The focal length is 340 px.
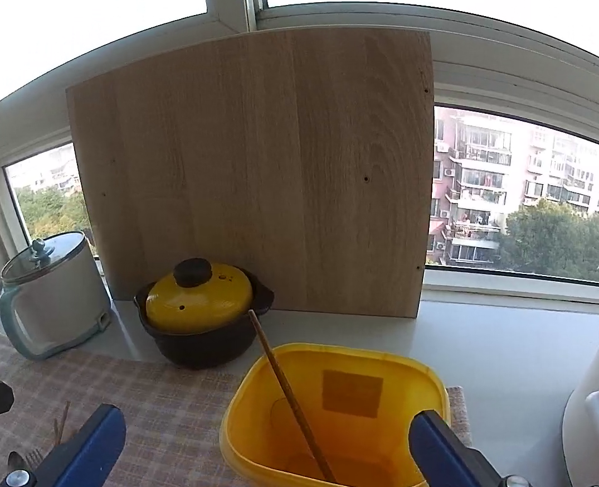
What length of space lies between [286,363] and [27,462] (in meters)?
0.361

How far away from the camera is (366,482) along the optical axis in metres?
0.265

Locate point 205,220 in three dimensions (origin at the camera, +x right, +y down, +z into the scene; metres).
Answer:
(-0.138, -0.037, 0.498)

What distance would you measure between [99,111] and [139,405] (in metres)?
0.445

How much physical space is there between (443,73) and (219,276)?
0.408m

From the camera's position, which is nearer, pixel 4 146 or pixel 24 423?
pixel 24 423

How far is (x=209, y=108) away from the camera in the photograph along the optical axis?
43.4 centimetres

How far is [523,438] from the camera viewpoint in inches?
11.33

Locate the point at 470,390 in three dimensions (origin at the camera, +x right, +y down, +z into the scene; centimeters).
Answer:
(22.2, 17.2, 36.5)

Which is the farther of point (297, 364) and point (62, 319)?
point (62, 319)

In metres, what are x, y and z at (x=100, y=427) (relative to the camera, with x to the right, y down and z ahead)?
(-0.057, 0.051, 0.076)

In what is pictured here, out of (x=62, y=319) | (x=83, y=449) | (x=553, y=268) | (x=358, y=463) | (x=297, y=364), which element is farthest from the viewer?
(x=553, y=268)

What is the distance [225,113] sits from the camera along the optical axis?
1.426ft

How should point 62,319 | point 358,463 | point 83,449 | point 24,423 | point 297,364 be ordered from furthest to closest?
point 62,319 → point 24,423 → point 358,463 → point 297,364 → point 83,449

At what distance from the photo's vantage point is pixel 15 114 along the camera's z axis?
49.3cm

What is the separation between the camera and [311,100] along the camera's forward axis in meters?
0.413

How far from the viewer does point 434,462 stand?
0.079 metres

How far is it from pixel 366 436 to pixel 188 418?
20.6 centimetres

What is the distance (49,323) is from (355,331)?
0.475m

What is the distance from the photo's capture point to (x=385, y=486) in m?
0.259

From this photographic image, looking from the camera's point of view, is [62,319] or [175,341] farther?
[62,319]

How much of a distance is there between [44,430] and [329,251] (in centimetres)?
46.9

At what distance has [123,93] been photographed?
437 millimetres
